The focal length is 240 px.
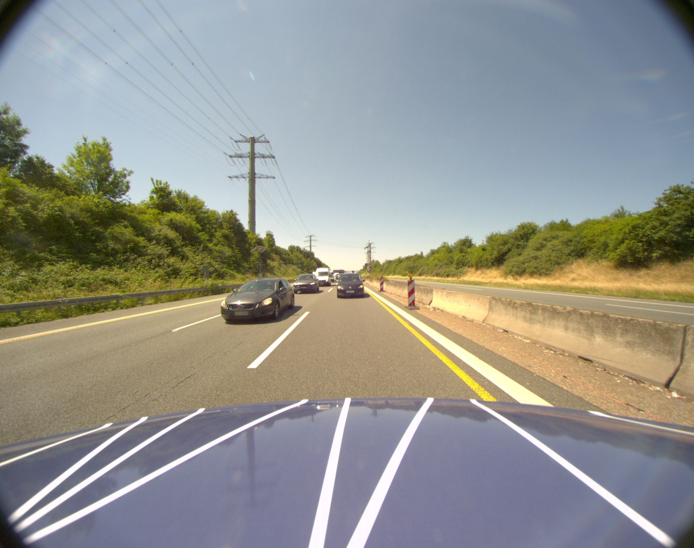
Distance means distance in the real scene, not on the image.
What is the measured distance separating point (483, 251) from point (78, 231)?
192ft

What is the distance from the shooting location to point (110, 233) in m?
19.0

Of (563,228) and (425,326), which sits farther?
(563,228)

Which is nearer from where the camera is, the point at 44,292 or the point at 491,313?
the point at 491,313

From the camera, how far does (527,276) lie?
3518 centimetres

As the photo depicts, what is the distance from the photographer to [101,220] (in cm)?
1956

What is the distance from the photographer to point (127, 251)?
1971 cm

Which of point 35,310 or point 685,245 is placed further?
point 685,245

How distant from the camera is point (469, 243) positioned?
59149 mm

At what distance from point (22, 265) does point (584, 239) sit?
159ft

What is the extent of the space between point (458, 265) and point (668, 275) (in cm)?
3884

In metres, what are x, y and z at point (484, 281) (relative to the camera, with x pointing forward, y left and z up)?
(37.50, -20.96, -0.65)

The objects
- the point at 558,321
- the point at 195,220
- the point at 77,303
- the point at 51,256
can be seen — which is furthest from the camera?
the point at 195,220

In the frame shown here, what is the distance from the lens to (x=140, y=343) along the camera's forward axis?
20.8 feet

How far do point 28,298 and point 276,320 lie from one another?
1275cm

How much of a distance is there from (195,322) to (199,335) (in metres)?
2.53

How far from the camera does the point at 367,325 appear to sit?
7860mm

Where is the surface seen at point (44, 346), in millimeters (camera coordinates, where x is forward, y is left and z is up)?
(6400, 7986, -1820)

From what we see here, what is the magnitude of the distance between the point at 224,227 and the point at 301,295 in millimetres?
32794

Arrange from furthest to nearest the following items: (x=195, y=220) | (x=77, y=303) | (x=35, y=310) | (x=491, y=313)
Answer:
(x=195, y=220) → (x=77, y=303) → (x=35, y=310) → (x=491, y=313)

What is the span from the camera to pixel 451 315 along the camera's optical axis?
8.81m

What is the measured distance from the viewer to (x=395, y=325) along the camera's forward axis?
7640 millimetres

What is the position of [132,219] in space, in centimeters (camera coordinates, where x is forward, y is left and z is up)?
(2531, 2241, 595)
